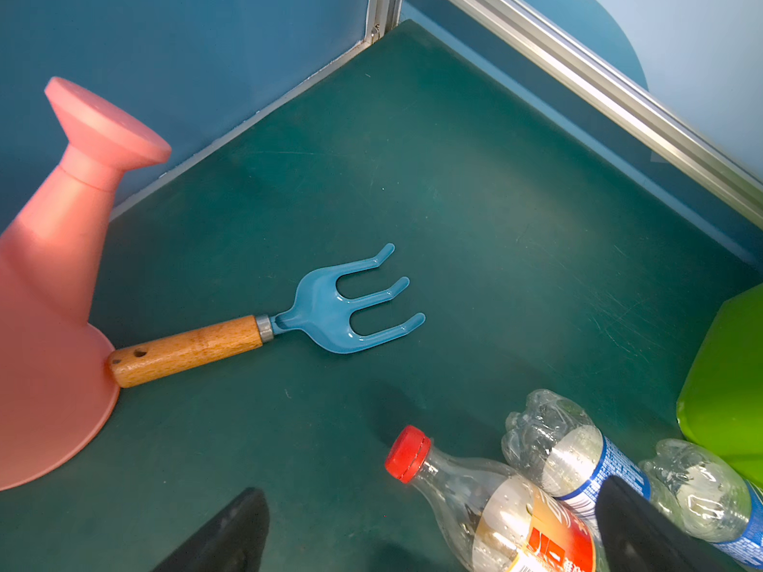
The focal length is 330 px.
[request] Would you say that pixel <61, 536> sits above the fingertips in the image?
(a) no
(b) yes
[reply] (a) no
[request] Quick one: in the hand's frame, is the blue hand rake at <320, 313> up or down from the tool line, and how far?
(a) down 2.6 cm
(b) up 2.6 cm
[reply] (a) down 2.6 cm
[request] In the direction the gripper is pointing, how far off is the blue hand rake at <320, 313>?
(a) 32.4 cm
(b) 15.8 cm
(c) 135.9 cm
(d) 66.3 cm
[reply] (b) 15.8 cm
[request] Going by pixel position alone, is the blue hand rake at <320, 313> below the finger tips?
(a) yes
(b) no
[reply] (b) no
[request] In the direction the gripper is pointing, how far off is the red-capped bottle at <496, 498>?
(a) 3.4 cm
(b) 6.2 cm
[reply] (b) 6.2 cm
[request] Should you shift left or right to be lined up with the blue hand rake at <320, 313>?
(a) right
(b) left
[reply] (b) left
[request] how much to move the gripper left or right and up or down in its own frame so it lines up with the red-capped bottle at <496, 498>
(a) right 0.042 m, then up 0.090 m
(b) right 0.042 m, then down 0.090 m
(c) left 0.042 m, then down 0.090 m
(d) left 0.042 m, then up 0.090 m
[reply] (b) right 0.042 m, then down 0.090 m
